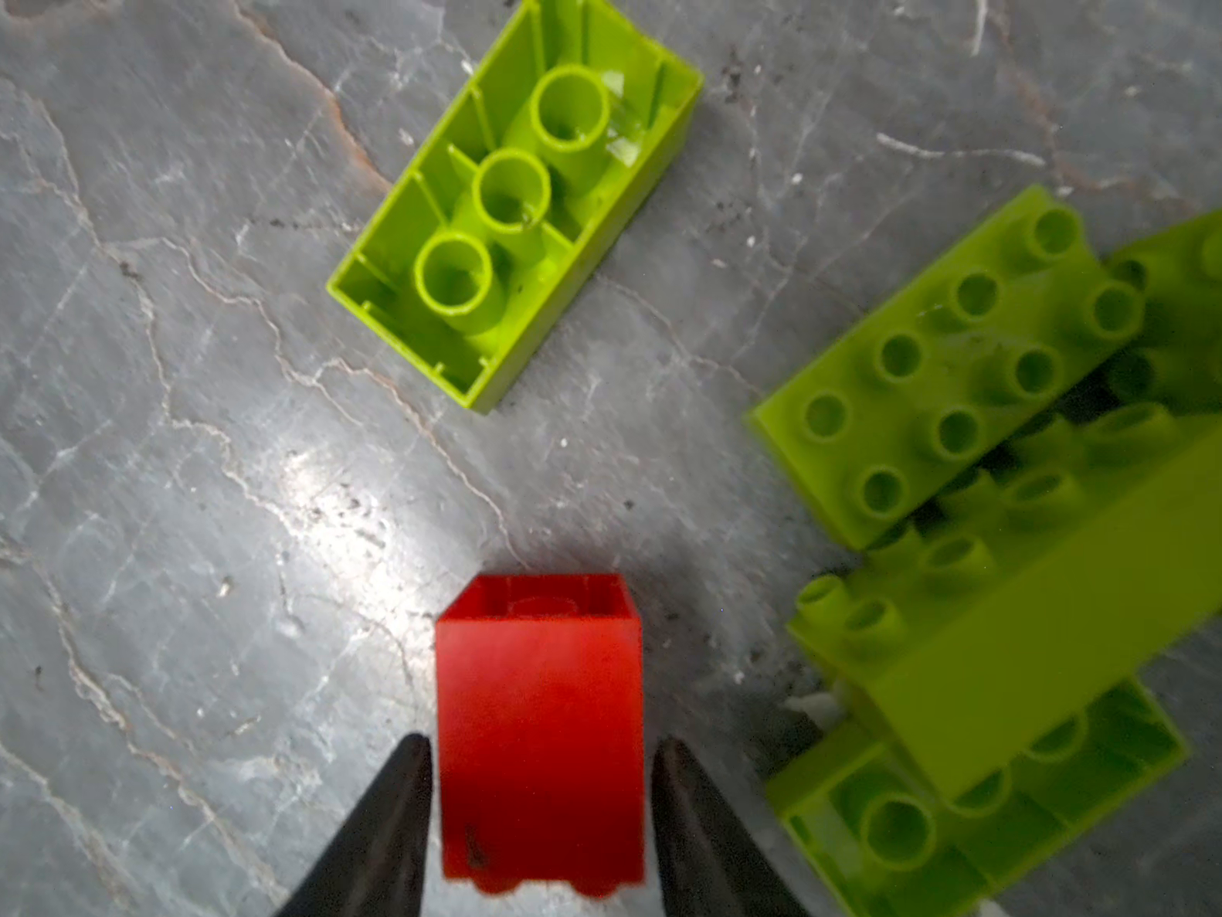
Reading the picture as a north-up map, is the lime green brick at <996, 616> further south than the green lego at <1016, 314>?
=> yes
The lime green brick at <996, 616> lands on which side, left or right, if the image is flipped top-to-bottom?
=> right
